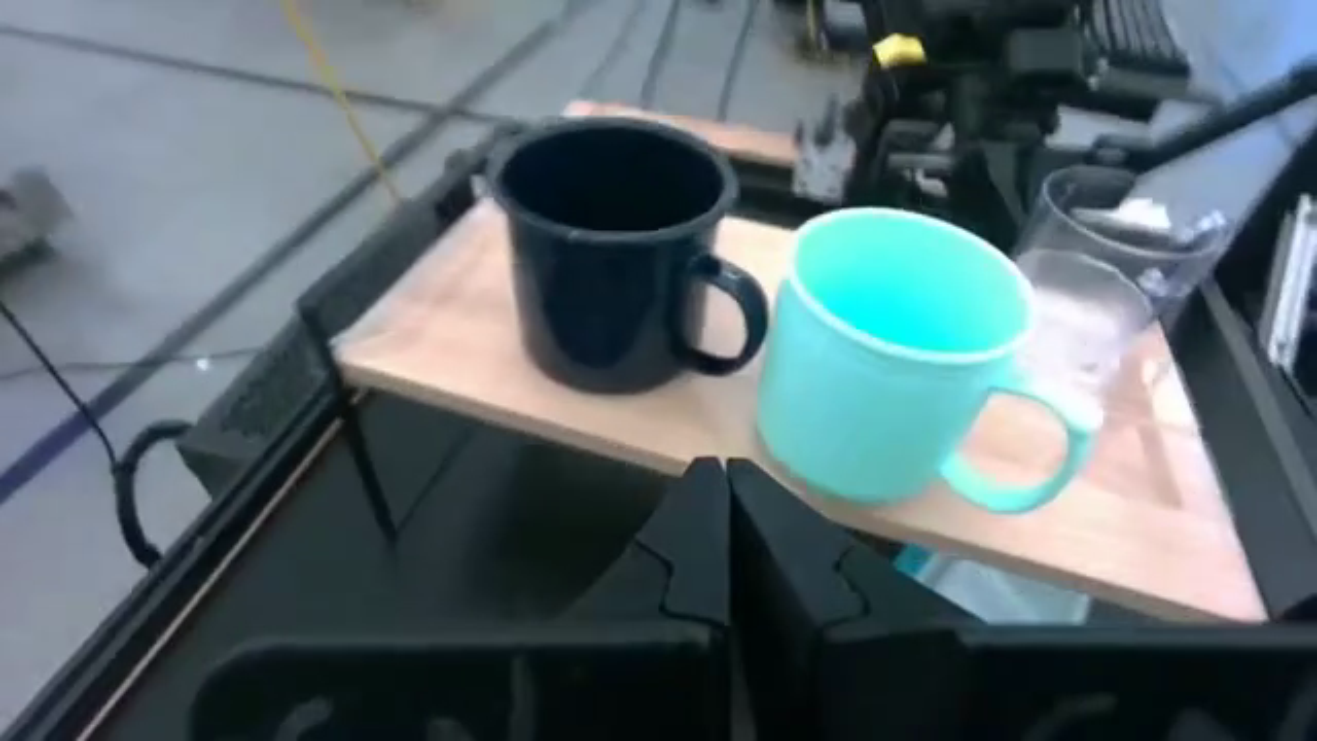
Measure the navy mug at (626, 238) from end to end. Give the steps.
Real size ≈ 12.2 cm
Edge pixels: (598, 118), (660, 384)
Size in the image = √((660 - 598)² + (384 - 118)²) = 273 px
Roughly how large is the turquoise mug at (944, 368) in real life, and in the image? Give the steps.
Real size ≈ 9.8 cm
Edge pixels: (768, 334), (1047, 389)
Size in the image = √((1047 - 768)² + (389 - 334)²) = 284 px
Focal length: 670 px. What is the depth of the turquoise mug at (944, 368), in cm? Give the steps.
Depth = focal length · real size / size in the image = 670 · 9.8 / 284 = 23.1 cm
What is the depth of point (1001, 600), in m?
0.389
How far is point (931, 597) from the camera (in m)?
0.063
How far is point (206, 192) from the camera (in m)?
2.068
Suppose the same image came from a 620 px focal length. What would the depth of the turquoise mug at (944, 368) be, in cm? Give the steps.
Depth = focal length · real size / size in the image = 620 · 9.8 / 284 = 21.4 cm
